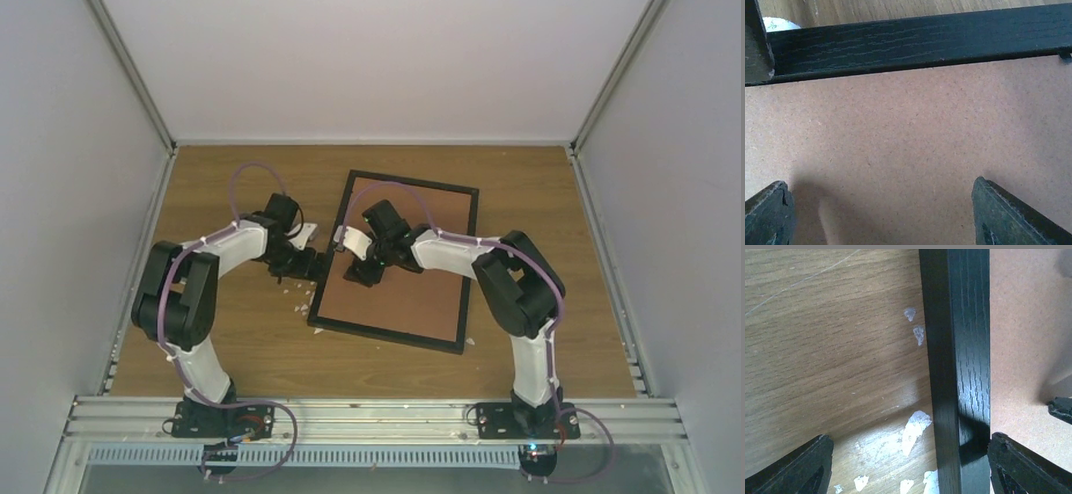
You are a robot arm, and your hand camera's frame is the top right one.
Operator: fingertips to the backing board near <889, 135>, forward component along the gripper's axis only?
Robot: 0.6in
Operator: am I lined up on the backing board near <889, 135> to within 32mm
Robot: Yes
